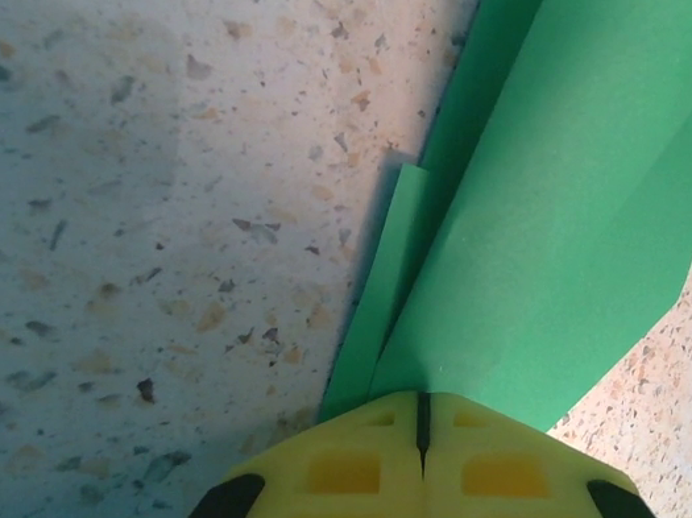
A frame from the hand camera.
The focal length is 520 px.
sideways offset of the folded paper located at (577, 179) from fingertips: 2.8 cm right
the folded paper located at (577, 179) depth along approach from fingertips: 2.2 cm
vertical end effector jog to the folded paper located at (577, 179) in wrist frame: 3.8 cm up
